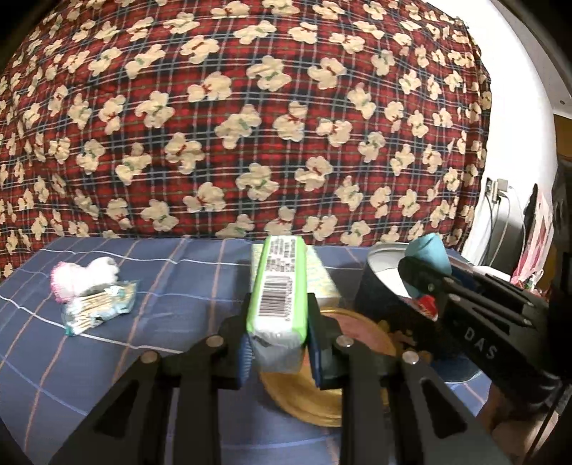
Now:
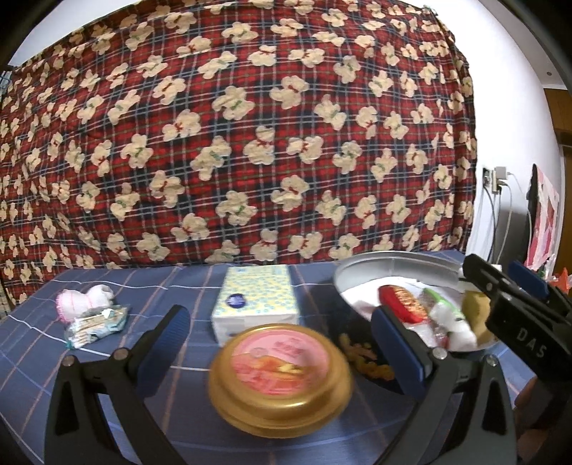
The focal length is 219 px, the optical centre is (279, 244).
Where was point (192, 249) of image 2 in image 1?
[204, 221]
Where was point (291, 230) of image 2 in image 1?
[308, 211]
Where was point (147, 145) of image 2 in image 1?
[168, 104]
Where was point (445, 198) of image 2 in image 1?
[451, 200]
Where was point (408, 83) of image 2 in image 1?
[434, 86]
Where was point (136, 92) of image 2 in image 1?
[161, 47]
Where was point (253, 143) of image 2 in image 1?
[284, 118]
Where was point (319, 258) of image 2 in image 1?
[330, 242]
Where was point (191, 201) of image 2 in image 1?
[210, 169]
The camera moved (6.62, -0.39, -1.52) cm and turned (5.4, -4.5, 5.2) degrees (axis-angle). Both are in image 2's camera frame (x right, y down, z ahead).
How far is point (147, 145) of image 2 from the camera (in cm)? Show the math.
Same point in image 1: (168, 104)
Lens distortion: too large to triangulate
Depth by eye ≈ 32.9 cm
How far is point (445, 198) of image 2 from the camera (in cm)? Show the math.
Same point in image 1: (451, 200)
Lens distortion: too large to triangulate
Depth by eye ≈ 48.4 cm
